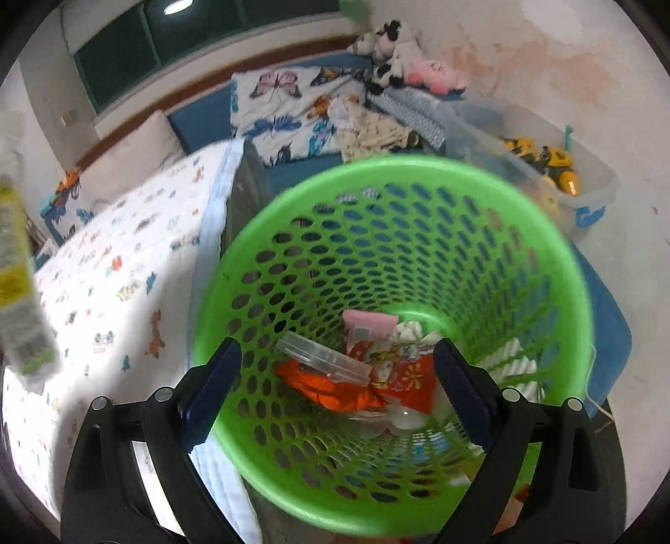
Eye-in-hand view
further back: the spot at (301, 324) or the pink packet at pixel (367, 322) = the pink packet at pixel (367, 322)
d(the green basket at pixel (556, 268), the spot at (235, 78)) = 123 cm
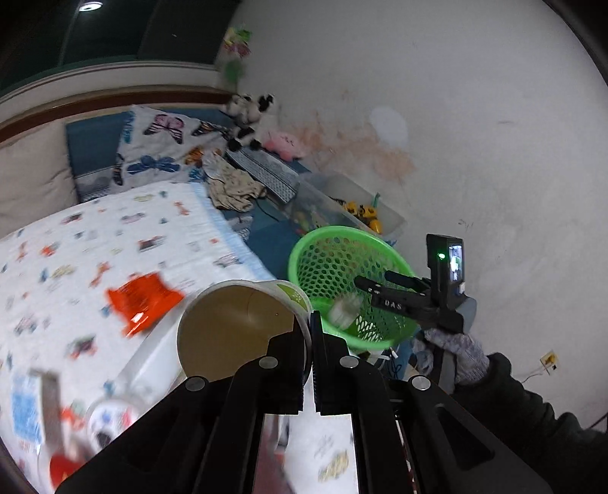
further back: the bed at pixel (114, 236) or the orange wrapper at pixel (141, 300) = the bed
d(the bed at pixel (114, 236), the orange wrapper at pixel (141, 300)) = 19 cm
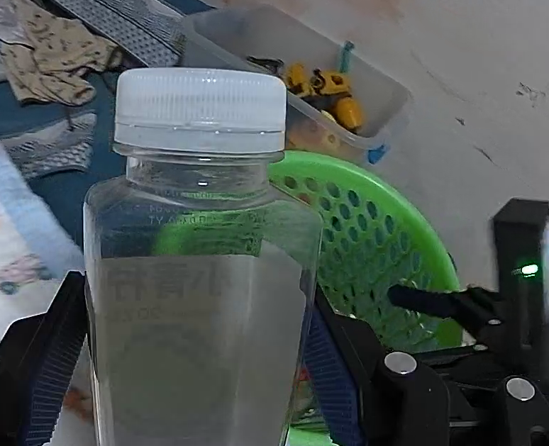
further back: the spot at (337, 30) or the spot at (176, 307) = the spot at (337, 30)
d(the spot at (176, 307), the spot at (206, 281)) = 1 cm
